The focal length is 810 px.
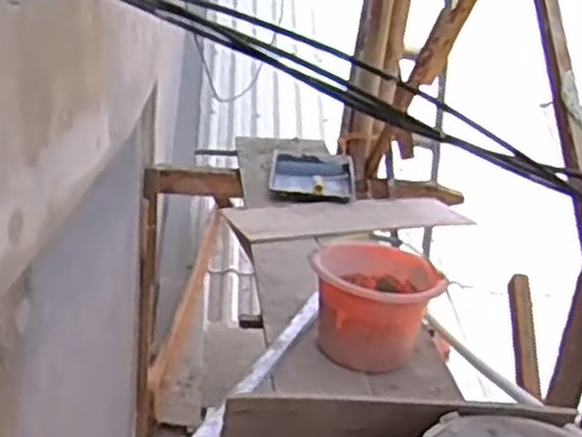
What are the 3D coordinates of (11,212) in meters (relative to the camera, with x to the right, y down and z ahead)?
(-0.390, -0.008, 1.125)

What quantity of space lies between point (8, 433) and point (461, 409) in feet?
2.494

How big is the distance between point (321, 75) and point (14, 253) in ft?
2.110

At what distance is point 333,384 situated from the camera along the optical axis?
1.645m

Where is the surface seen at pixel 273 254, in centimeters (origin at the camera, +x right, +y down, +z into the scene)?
(-4.9, 10.2, 227.2)

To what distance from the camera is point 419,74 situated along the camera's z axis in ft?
8.414

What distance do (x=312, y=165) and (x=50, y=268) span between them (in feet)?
5.261

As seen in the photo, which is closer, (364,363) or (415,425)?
(415,425)

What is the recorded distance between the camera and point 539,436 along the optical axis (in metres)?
1.158

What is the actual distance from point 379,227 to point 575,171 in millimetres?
1037

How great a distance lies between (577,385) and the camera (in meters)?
1.277

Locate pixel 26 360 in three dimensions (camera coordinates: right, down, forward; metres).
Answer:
(-0.472, 0.253, 1.450)

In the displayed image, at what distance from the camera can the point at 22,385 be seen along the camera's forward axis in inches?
56.96

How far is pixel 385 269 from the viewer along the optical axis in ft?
6.167

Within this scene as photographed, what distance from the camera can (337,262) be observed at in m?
1.855

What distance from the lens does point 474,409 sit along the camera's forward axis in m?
1.153

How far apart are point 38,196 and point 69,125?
0.195 meters

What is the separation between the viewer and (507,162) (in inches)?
61.51

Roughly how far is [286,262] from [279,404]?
1095 millimetres

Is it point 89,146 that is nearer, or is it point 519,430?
point 519,430

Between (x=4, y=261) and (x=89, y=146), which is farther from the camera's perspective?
(x=89, y=146)
